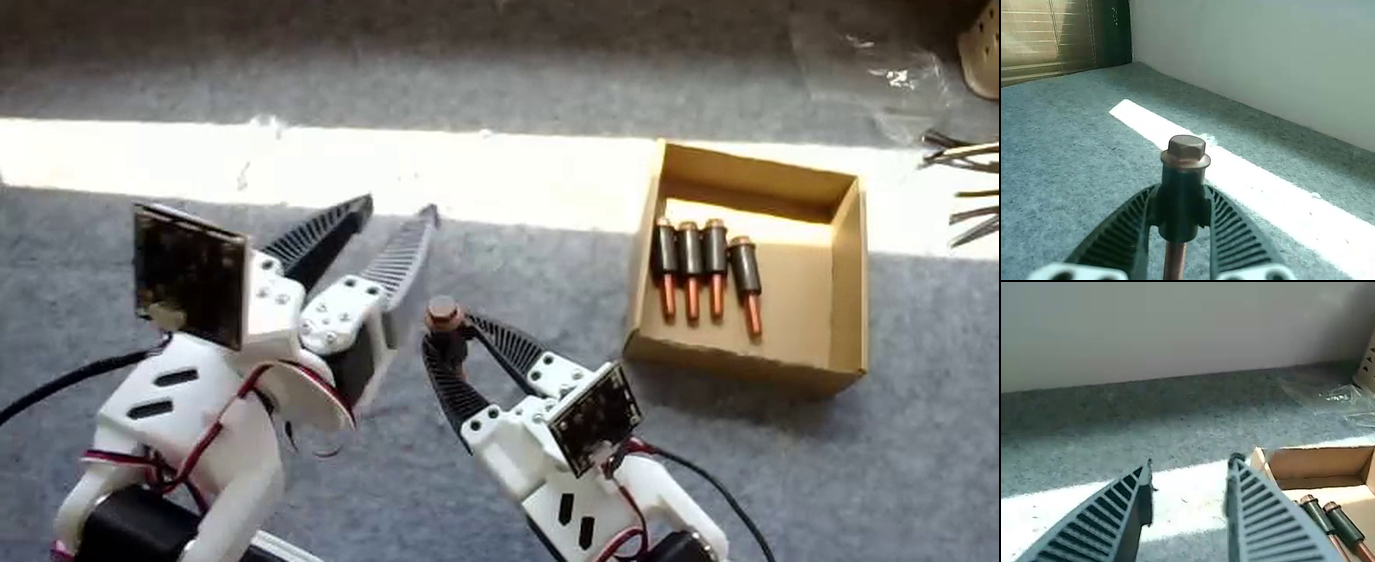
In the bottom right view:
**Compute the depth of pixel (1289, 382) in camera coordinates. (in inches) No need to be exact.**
It's roughly 24 inches from the lens.

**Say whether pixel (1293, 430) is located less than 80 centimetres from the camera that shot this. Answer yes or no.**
yes

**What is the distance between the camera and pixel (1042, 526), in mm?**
Roughly 361 millimetres.

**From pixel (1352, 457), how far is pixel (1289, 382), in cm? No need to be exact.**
Somewhere around 20 centimetres.

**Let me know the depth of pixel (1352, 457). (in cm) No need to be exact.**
Looks like 45 centimetres.

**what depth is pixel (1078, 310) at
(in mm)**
I'd estimate 464 millimetres.

